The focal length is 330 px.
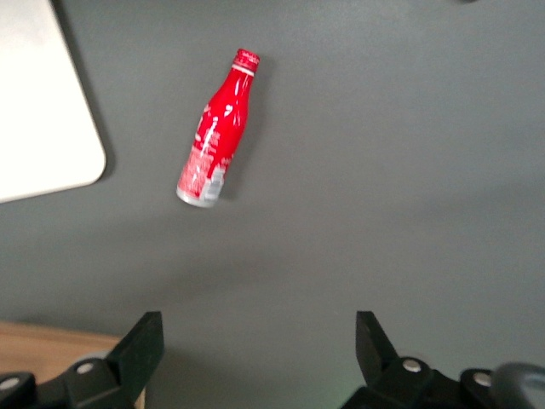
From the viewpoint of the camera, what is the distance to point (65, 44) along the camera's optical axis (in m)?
0.385

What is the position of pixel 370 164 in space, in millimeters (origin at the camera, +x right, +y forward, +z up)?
(125, 433, 54)

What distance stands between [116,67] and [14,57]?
0.395 ft

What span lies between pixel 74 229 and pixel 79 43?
0.243m

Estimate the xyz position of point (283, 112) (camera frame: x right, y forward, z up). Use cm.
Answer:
(1.0, 41.3, 11.7)

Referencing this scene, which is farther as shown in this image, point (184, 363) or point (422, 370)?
point (184, 363)

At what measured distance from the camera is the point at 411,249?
0.470 meters

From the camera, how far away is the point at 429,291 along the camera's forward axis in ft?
1.608

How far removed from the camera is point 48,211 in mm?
448

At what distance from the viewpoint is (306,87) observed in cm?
40.5

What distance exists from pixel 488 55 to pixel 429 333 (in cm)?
40.2

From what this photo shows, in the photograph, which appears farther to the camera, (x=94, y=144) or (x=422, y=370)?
(x=94, y=144)

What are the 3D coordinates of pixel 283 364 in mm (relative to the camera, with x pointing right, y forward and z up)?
(12, 527, -257)

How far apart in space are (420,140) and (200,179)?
0.284m

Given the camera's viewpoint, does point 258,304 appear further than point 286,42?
Yes

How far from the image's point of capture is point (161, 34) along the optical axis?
1.267 feet

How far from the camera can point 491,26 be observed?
0.387 meters

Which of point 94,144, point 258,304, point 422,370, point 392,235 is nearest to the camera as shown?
point 422,370

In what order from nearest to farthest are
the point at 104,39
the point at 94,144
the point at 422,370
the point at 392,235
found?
the point at 422,370, the point at 104,39, the point at 94,144, the point at 392,235

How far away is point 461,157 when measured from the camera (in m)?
0.432

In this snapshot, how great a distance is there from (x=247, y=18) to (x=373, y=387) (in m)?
0.404

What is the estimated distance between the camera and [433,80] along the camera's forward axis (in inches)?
15.89

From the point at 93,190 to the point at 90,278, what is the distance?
13.6cm
